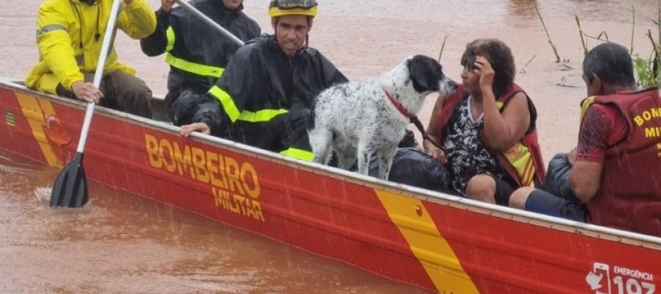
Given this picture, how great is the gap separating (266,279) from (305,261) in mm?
260

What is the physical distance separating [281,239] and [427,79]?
144cm

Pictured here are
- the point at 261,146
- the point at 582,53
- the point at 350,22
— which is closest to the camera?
the point at 261,146

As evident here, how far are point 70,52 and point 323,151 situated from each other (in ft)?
7.53

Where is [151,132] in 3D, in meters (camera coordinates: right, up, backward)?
(-1.09, 0.09, -6.97)

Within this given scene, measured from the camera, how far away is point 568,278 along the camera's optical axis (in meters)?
4.90

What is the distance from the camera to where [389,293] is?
5.81 meters

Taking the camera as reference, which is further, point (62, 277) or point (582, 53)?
point (582, 53)

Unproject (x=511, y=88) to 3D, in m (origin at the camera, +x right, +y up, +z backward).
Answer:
(0.91, 0.29, -5.73)

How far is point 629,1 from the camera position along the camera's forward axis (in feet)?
64.2

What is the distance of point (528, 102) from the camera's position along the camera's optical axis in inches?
225

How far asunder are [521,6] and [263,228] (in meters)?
13.3

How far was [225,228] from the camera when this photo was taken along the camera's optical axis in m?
6.90

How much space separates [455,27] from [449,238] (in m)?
11.6

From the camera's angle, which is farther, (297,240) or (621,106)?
(297,240)

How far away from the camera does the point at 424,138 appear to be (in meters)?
6.18

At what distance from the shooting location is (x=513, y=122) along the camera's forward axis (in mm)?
5637

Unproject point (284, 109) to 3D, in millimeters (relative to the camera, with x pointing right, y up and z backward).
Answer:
(-269, 217, -6680)

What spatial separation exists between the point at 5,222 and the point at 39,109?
1.13m

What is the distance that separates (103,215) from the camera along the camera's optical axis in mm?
7297

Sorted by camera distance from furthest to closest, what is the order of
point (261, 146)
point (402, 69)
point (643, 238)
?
point (261, 146)
point (402, 69)
point (643, 238)

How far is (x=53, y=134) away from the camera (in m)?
8.02

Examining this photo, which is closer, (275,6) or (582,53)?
(275,6)
